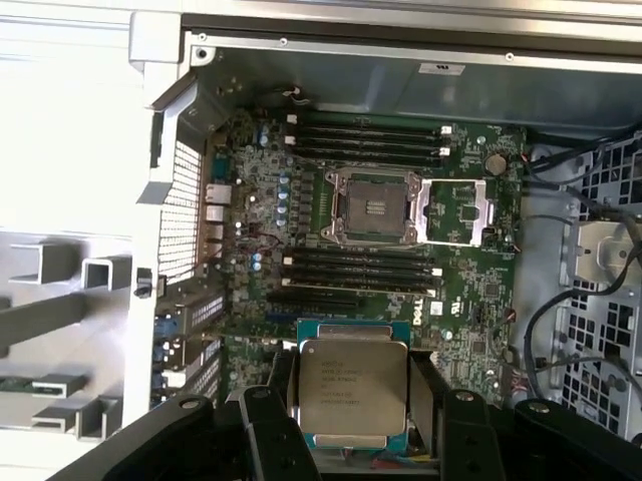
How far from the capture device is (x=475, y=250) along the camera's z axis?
0.393 m

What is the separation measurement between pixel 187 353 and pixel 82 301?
0.633ft

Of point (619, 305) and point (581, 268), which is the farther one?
point (619, 305)

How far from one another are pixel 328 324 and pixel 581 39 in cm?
23.2

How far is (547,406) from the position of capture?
10.5 cm

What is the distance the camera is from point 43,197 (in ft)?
1.380

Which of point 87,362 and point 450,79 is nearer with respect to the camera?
point 450,79

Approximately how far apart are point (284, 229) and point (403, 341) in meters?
0.246

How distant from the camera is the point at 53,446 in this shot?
1.423 ft

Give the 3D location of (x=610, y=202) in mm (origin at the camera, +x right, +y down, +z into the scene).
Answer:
(260, -38, 354)

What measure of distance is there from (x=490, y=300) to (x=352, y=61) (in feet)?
0.880

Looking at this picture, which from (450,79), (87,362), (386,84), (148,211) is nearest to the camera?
(148,211)

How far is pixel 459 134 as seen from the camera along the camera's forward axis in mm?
389

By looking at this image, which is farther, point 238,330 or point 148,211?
point 238,330

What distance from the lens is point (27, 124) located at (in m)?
0.419

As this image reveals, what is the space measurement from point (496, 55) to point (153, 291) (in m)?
0.257

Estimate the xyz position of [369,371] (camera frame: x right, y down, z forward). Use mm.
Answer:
(19, 50, 157)

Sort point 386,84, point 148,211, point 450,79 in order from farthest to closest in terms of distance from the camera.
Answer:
point 386,84
point 450,79
point 148,211

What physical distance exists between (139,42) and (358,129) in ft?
0.684

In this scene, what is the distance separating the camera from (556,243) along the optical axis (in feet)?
1.335

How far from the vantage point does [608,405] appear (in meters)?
0.338

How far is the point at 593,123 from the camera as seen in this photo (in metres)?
0.373

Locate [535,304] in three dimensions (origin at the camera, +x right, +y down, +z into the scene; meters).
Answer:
(0.221, 0.061, 0.409)
